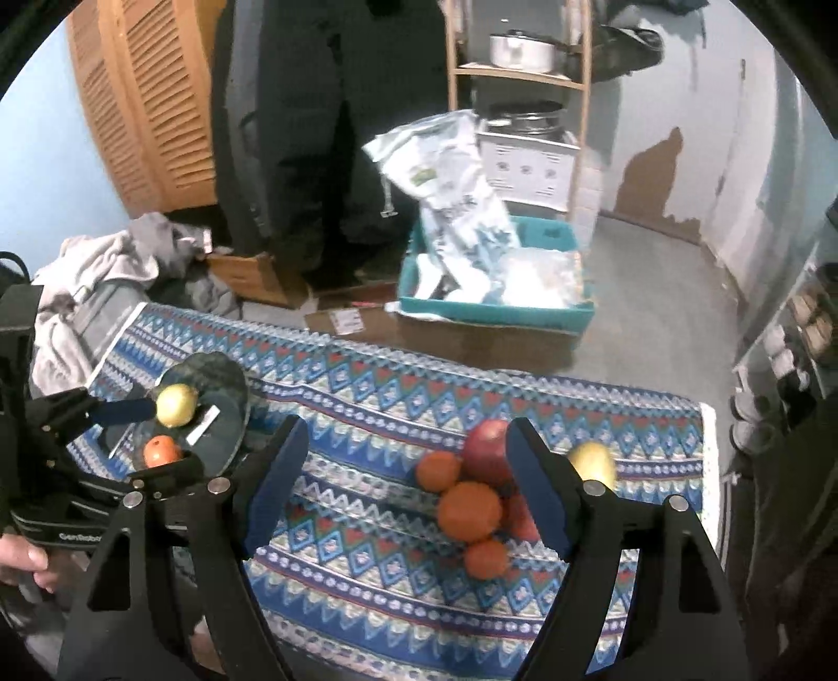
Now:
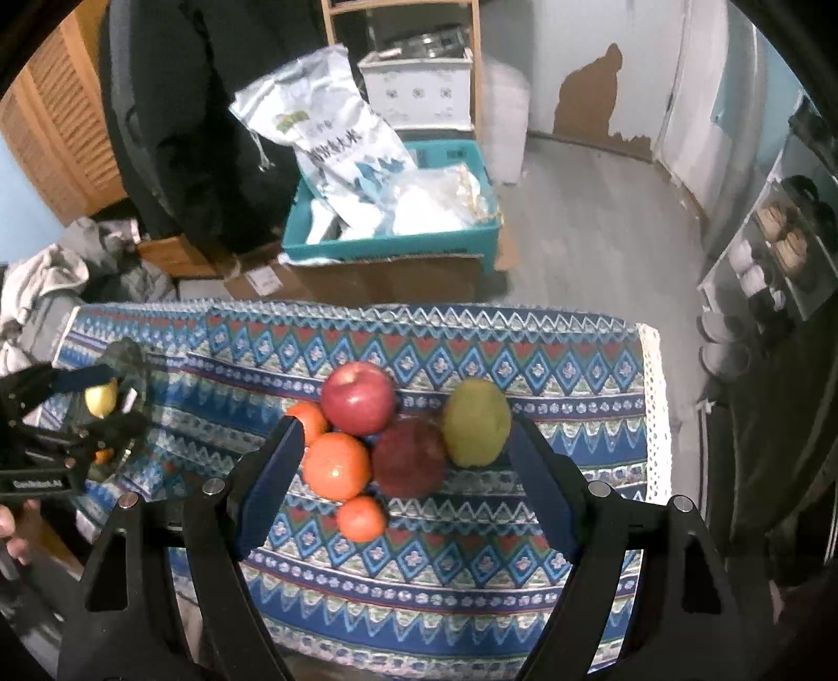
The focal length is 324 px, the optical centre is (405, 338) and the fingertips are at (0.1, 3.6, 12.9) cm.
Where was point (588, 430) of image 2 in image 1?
[661, 487]
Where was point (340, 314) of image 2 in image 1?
[473, 373]
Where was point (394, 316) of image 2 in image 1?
[522, 381]
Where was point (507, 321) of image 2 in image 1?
[609, 395]
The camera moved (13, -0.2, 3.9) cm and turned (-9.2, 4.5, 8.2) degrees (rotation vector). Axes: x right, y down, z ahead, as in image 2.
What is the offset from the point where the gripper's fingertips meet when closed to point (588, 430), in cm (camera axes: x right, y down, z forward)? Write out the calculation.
In image 1: (661, 487)
Lens distortion: too large to triangulate
Depth ≈ 29.3 cm
Right of the camera ≈ 19.4 cm
Down from the camera ≈ 9.7 cm
From the fingertips = (right, down, depth) - fingertips = (19.4, 9.7, 29.3) - (0.1, 3.6, 12.9) = (19.3, 6.1, 16.4) cm
Would the fingertips close on that exact spot? no
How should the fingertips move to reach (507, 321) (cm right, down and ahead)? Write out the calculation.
In image 1: (609, 395)
Lens distortion: too large to triangulate
Depth ≈ 34.7 cm
Right of the camera ≈ 11.4 cm
Down from the camera ≈ -1.9 cm
From the fingertips = (right, down, depth) - fingertips = (11.4, -1.9, 34.7) - (0.1, 3.6, 12.9) = (11.3, -5.5, 21.8) cm
Would the fingertips close on that exact spot? no
